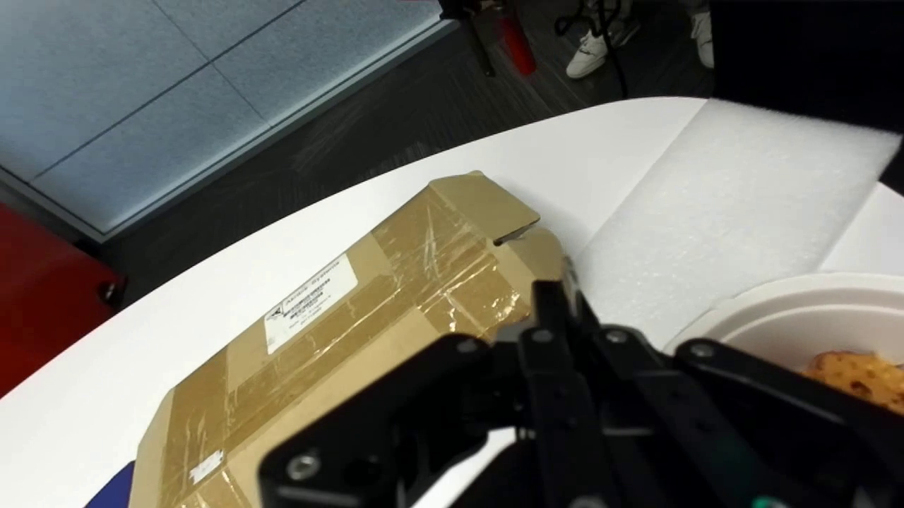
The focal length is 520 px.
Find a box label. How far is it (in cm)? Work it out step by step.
Position in the image: (321, 291)
Endpoints: (266, 335), (351, 268)
Apparent size = √((351 - 266)² + (335 - 268)²) = 108 px
True size ≈ 7.7 cm
Depth = focal length × true size / apparent size = 520 × 7.7 / 108 = 37.1 cm
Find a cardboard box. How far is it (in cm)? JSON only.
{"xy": [431, 279], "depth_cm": 30.5}
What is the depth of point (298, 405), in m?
0.293
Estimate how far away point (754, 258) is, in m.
0.286
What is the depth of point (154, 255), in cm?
240.3
